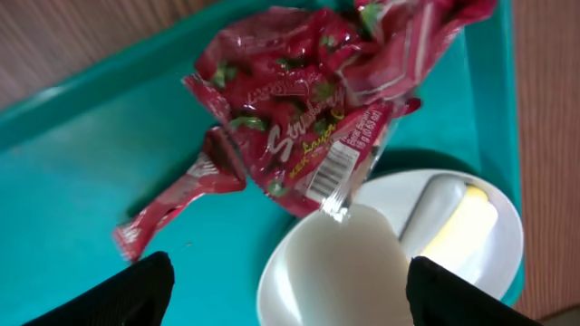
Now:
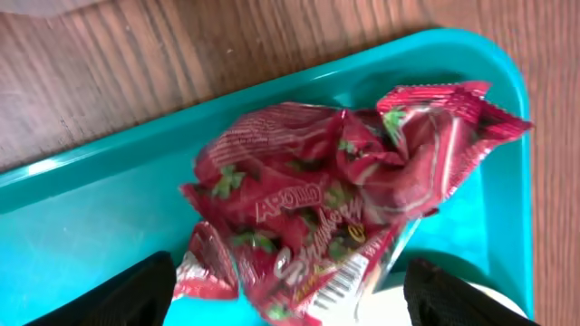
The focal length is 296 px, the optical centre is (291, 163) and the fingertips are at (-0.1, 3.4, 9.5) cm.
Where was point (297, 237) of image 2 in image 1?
[284, 116]
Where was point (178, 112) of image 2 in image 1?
[176, 24]
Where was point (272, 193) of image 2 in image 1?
[263, 84]
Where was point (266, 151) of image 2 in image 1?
[256, 49]
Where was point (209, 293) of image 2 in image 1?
[223, 188]
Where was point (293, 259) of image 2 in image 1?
[282, 135]
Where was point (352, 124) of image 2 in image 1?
[332, 20]
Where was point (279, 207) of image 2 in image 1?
[268, 94]
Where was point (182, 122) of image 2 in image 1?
[181, 33]
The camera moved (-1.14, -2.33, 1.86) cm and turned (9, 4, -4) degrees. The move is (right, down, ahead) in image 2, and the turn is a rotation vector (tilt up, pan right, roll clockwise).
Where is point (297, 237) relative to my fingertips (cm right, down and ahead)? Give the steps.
Same point in image 1: (284, 116)
Lens distortion: small
Corrected for the turn = (284, 116) rotated by (-9, -4, 4) degrees = (265, 162)
Parallax in y = 162 - 237 = -75 px
Pixels from centre = 162 - 163 = -1 px
Depth = (focal length × move down - pixels from centre × move ahead) / parallax = (296 × (-2.33) - (-1) × 1.86) / (-75) = (-689.68 - (-1.86)) / (-75) = -687.82 / (-75) = 9.2 cm
Right of the camera = (x - centre x) × depth / focal length = (297 - 291) × 9.2 / 296 = 0.2 cm
Down from the camera = (y - centre y) × depth / focal length = (237 - 163) × 9.2 / 296 = 2.3 cm
Offset = (right, down, depth) - fingertips = (0.2, 2.3, 9.2) - (-0.1, 3.4, 9.5) = (0.3, -1.1, -0.3) cm
Between the fingers? maybe
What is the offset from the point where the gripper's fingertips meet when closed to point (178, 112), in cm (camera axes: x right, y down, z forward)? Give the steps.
Same point in image 1: (176, 24)
Lens distortion: small
Corrected for the turn = (176, 24) rotated by (-9, -4, 4) degrees = (168, 66)
Parallax in y = 66 - 112 = -46 px
Pixels from centre = 66 - 163 = -97 px
Depth = (focal length × move down - pixels from centre × move ahead) / parallax = (296 × (-2.33) - (-97) × 1.86) / (-46) = (-689.68 - (-180.42)) / (-46) = -509.26 / (-46) = 11.1 cm
Right of the camera = (x - centre x) × depth / focal length = (178 - 291) × 11.1 / 296 = -4.2 cm
Down from the camera = (y - centre y) × depth / focal length = (112 - 163) × 11.1 / 296 = -1.9 cm
Offset = (right, down, depth) - fingertips = (-4.2, -1.9, 11.1) - (-0.1, 3.4, 9.5) = (-4.1, -5.3, 1.6) cm
Between the fingers? no
